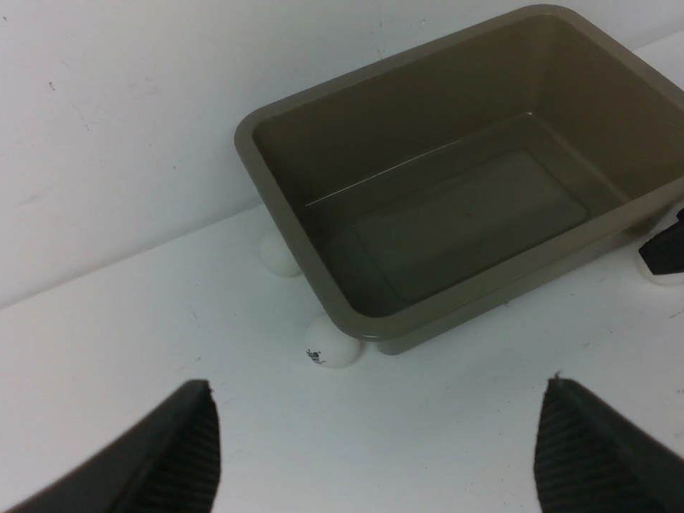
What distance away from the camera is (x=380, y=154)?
561mm

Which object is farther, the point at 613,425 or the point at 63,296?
the point at 63,296

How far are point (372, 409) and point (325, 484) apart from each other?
59mm

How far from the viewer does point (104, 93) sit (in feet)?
1.451

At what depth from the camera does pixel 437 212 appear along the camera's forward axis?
0.538 metres

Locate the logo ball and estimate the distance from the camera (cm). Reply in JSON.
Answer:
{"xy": [332, 343], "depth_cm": 43.6}

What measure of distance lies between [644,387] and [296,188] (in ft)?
0.998

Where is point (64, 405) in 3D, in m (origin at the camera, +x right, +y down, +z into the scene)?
(-0.198, 0.107, 0.467)

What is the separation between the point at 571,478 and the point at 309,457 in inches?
13.50

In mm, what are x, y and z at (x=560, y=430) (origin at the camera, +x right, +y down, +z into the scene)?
(36, 29, 105)

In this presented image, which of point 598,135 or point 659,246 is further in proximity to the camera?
point 598,135

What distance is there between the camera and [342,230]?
0.537 meters

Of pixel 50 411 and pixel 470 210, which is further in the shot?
pixel 470 210

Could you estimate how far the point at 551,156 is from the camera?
565 mm

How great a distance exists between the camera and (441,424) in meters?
0.428

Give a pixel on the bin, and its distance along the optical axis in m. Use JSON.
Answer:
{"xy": [476, 221], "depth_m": 0.528}

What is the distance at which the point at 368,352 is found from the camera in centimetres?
46.7

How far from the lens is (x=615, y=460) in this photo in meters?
0.087

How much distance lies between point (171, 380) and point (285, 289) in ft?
0.356
